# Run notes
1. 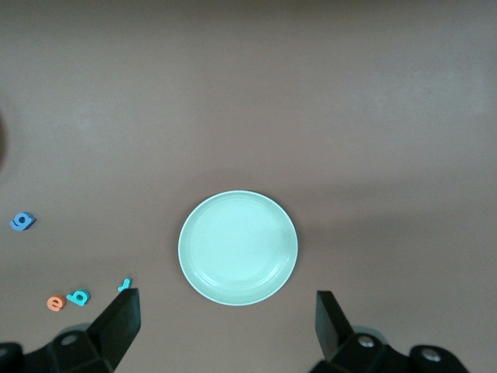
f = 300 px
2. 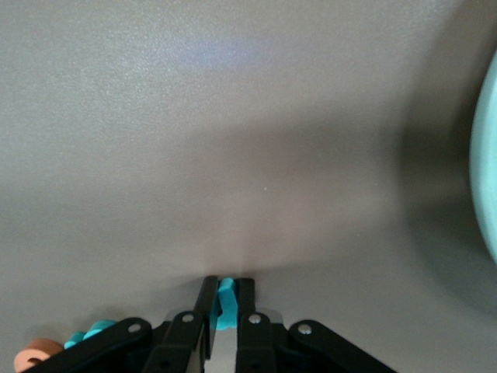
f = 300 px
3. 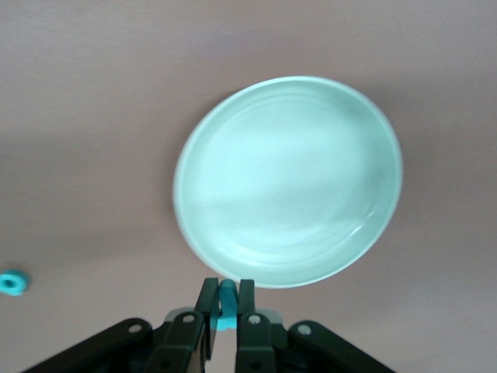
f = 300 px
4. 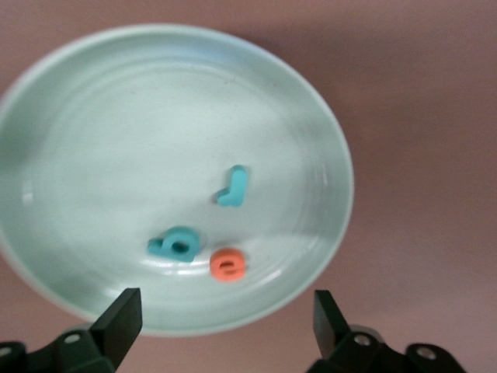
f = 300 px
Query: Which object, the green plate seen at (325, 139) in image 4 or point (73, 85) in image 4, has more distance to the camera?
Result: green plate seen at (325, 139) in image 4
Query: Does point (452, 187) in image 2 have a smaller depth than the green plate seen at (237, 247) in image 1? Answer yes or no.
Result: yes
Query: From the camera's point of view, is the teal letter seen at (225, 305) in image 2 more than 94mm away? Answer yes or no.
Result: yes
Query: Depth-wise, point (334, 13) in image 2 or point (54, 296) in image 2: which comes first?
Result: point (334, 13) in image 2
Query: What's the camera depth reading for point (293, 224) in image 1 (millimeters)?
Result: 522
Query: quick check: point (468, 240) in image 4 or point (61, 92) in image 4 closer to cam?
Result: point (61, 92) in image 4
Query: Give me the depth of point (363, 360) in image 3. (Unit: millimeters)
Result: 94
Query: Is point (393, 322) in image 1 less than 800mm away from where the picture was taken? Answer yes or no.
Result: yes
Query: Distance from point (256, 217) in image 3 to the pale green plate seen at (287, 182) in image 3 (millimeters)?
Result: 46
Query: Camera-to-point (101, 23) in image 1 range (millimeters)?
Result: 462
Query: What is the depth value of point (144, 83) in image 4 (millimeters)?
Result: 153
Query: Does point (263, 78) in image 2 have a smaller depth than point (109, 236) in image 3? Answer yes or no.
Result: yes
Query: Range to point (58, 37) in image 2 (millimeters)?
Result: 130
